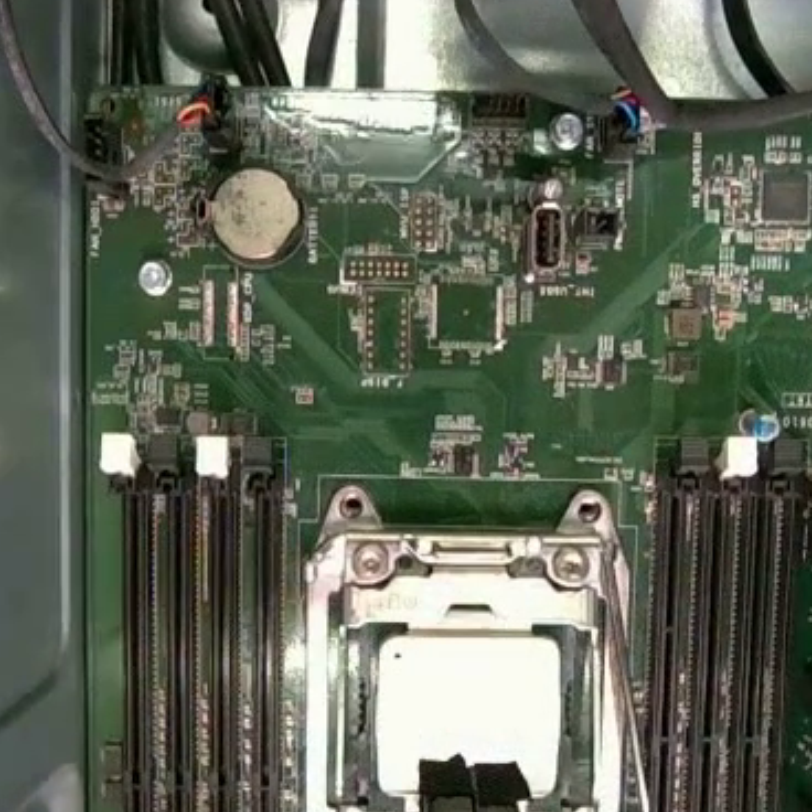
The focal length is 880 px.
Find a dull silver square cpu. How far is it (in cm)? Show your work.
Position in the image: (464, 698)
Edge pixels: (376, 713), (561, 713)
Span in the image = 561 - 376 = 185 px
Real span ~ 4.3 cm
Depth = focal length * real span / span in the image = 880 * 4.3 / 185 = 20.5 cm
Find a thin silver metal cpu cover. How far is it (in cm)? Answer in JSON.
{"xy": [464, 603], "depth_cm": 20.3}
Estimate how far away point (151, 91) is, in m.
0.202
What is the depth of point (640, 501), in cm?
20.9
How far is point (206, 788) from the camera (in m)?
0.209
